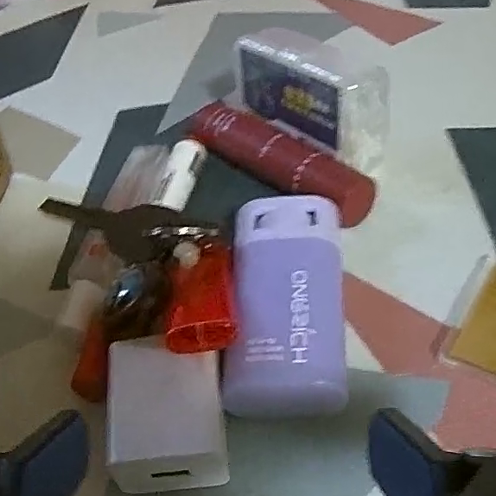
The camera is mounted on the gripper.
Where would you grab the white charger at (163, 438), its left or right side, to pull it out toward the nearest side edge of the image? Left.
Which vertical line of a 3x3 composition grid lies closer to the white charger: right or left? Left.
